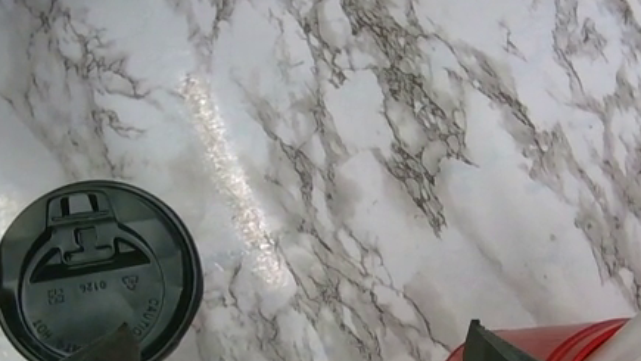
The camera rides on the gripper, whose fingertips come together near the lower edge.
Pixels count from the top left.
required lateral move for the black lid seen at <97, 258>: Left
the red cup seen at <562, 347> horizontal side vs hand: Right
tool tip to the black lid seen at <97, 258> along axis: 82 mm
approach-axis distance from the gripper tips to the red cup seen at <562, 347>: 53 mm
